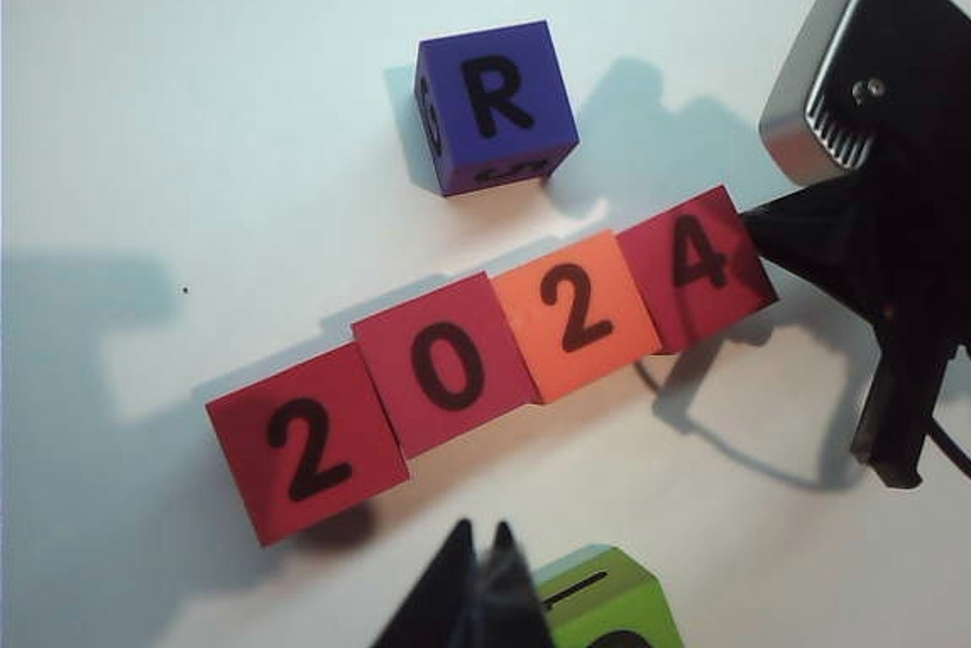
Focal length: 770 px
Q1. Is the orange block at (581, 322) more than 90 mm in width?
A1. No

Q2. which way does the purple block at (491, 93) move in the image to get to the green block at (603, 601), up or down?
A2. Down

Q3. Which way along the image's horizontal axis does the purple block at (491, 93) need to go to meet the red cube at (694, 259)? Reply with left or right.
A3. Right

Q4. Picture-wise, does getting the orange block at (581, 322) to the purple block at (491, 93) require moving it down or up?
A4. Up

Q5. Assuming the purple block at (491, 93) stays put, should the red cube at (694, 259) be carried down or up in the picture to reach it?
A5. Up

